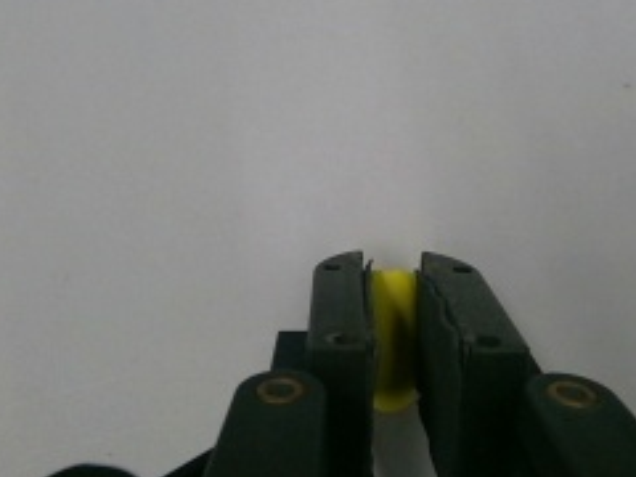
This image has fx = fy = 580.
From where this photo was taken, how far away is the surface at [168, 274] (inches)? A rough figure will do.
Around 5 in.

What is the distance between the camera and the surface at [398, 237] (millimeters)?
It's about 119 mm away.

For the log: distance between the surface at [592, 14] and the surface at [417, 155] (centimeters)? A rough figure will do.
About 5 cm.

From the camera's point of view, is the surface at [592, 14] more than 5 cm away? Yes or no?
Yes

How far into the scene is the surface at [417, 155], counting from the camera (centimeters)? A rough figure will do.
About 12 cm.

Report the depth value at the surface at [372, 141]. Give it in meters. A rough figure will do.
Around 0.13 m.

